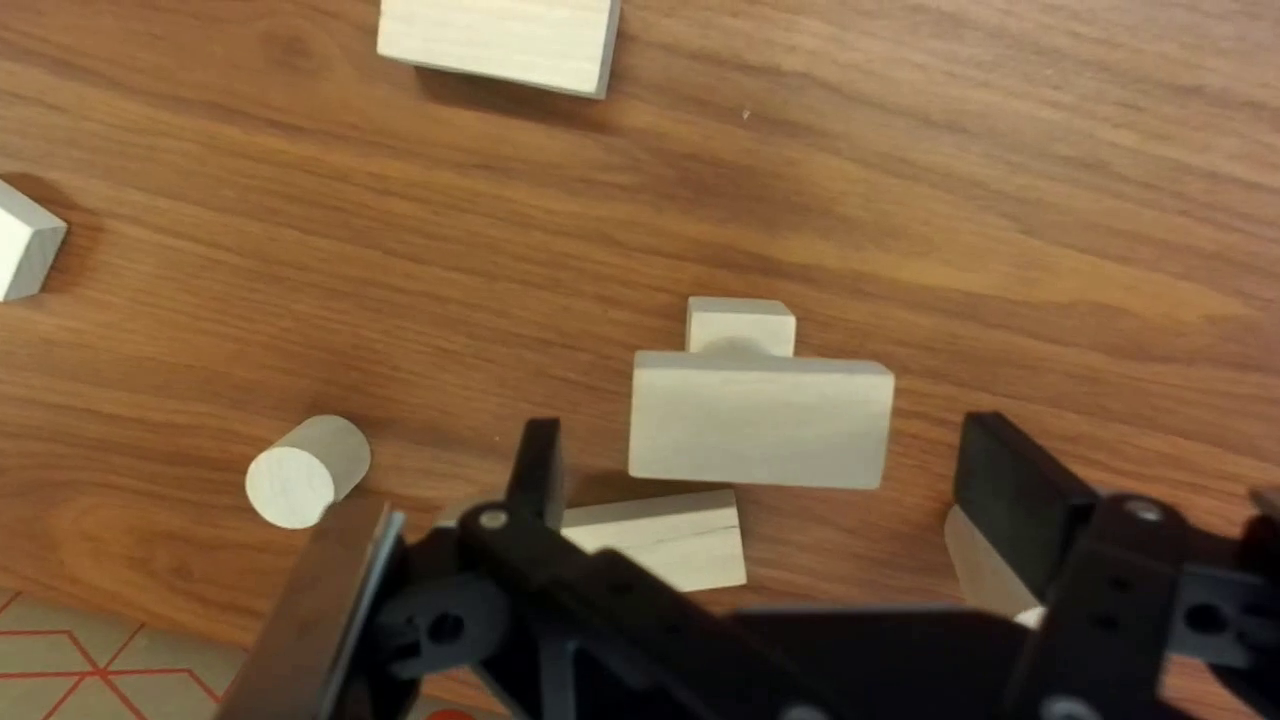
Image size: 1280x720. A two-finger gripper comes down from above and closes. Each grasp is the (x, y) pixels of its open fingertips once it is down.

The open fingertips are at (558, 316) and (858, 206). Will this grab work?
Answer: No

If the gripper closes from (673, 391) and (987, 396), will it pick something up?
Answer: No

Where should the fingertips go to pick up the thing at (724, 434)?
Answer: [[599, 389], [900, 417]]

